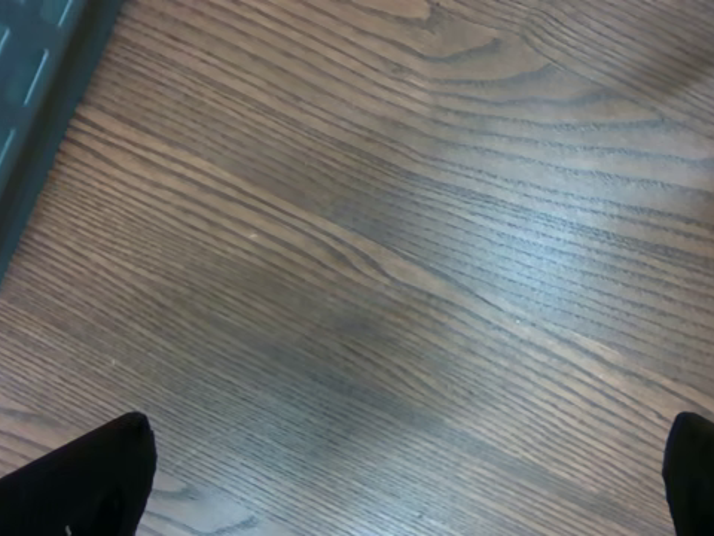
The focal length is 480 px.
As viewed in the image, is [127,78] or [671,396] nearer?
[671,396]

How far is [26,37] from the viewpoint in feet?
0.67

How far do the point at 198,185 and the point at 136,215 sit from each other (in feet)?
0.12

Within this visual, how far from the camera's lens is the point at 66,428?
276 mm

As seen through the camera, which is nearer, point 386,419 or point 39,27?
point 39,27

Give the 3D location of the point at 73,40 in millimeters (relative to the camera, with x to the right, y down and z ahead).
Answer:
(-129, -104, 233)

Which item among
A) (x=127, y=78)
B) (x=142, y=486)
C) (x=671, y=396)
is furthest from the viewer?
(x=127, y=78)

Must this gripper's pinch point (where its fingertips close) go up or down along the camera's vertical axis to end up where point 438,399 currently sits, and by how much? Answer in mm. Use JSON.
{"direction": "down", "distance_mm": 36}

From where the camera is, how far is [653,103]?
23.7 centimetres

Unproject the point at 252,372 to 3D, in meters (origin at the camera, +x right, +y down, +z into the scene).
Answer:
(-0.055, 0.056, 0.264)

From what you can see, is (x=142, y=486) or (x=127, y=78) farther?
(x=127, y=78)

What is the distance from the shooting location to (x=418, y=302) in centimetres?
25.3

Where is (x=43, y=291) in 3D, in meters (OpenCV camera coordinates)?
(-0.167, 0.012, 0.274)

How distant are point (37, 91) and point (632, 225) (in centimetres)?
28.8

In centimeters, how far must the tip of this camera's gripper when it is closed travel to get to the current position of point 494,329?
16.8

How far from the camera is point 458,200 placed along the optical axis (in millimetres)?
249

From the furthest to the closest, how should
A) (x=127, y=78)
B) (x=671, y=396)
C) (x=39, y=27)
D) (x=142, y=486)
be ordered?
(x=127, y=78)
(x=671, y=396)
(x=39, y=27)
(x=142, y=486)

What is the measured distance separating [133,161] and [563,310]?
240 mm

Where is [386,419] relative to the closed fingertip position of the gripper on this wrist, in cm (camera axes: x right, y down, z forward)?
(0.8, 4.6, 16.2)

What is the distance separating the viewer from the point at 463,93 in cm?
24.7

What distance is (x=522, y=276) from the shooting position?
247 millimetres

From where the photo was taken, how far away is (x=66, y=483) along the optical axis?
0.249 ft

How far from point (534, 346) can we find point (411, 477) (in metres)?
0.10

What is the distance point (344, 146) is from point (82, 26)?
131 mm

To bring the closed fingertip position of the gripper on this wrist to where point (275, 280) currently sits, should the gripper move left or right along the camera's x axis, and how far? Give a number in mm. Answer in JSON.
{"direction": "left", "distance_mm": 50}

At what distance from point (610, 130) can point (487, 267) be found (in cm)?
9.6

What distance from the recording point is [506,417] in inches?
9.86
